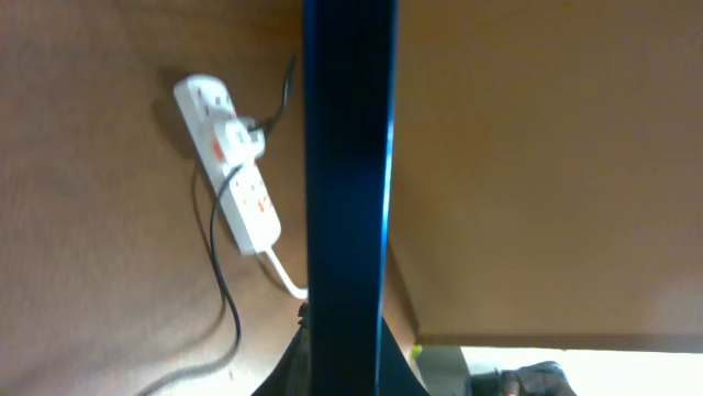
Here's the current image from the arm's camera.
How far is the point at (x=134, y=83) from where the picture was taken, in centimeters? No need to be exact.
36
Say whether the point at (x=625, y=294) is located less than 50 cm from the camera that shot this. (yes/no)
no
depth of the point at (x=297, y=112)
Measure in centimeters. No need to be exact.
61
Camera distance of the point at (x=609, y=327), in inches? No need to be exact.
25
